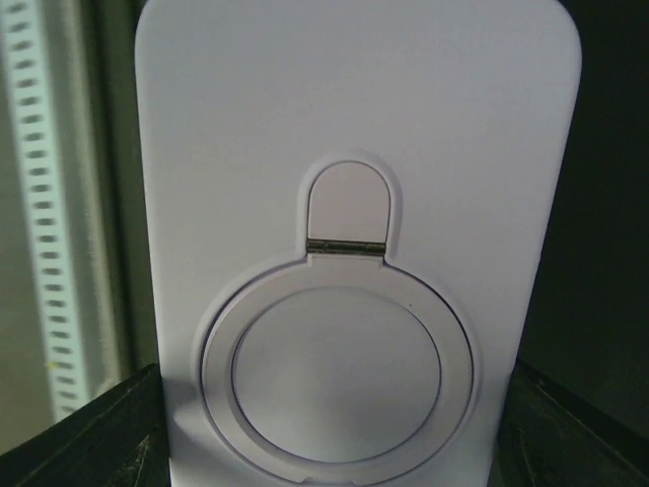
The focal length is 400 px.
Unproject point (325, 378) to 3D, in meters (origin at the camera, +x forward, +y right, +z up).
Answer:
(0.078, 0.001, -0.026)

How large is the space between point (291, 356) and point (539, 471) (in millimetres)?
52

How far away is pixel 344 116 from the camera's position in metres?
0.07

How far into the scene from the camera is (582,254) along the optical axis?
0.468 ft

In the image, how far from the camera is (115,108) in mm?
228

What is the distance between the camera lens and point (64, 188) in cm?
25.3

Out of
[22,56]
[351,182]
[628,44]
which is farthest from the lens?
[22,56]

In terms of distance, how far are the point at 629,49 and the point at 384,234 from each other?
12.5 cm

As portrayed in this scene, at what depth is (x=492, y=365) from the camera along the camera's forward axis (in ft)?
0.25

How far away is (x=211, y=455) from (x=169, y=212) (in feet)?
0.17

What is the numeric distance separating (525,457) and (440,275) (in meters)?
0.04

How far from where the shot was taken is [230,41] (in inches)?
2.59

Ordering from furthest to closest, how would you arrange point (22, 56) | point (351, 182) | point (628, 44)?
point (22, 56), point (628, 44), point (351, 182)

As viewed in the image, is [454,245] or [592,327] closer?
[454,245]

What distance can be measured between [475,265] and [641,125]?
0.355 feet

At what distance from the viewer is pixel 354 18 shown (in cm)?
6.4

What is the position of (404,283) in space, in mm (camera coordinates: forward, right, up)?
(72, 15, -7)

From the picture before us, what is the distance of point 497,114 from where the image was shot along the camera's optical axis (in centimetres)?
6.5

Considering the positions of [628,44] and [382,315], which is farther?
[628,44]

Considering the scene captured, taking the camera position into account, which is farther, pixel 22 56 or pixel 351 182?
pixel 22 56

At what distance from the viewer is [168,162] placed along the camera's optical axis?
71 mm

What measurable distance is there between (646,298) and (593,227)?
0.03 m

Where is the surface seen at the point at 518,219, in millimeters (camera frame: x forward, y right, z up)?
(70, 35, 4)
